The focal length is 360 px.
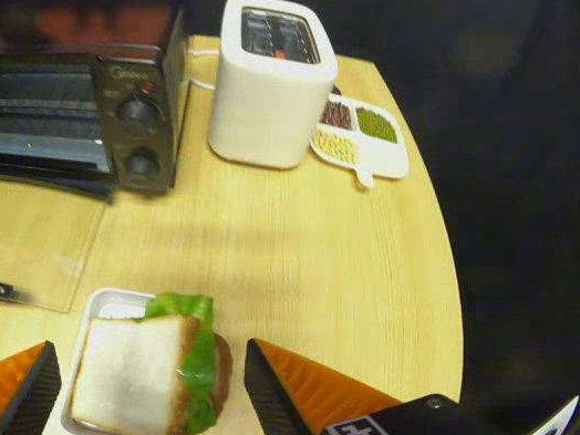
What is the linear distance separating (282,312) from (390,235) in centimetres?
18.4

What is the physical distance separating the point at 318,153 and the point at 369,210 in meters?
0.108

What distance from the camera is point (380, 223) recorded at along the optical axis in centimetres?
46.0

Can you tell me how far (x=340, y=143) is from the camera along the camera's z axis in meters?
0.493

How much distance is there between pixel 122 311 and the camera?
27.9 centimetres

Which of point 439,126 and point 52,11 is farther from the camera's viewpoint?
point 439,126

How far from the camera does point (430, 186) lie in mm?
530

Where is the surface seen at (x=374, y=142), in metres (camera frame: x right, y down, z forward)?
(0.129, -0.118, 0.510)

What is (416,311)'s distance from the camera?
40.7 centimetres

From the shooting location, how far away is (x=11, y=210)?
310 mm

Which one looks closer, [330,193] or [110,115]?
[110,115]

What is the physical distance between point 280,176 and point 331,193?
0.070m

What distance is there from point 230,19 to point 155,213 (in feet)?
0.913

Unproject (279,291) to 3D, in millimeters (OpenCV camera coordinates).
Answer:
(-8, 86, 369)

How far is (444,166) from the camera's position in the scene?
1.004m

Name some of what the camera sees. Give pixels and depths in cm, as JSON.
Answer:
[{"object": "wooden table", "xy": [294, 254], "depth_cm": 39.9}]

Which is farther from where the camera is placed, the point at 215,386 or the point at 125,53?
the point at 125,53

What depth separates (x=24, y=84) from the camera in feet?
1.177
